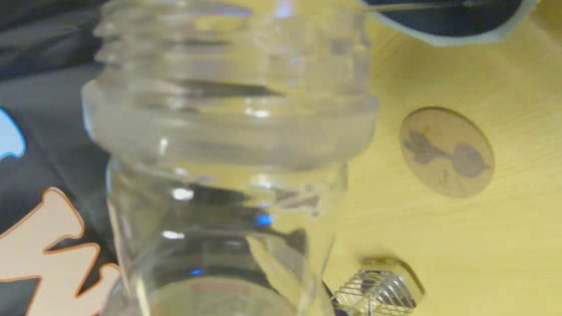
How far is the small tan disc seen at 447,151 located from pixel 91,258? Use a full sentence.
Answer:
The distance from the small tan disc seen at 447,151 to pixel 91,258 is 716 millimetres.
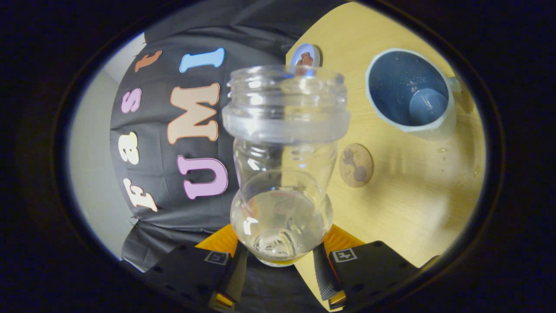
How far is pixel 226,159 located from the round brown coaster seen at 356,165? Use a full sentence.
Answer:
The distance from pixel 226,159 to the round brown coaster seen at 356,165 is 659 millimetres.
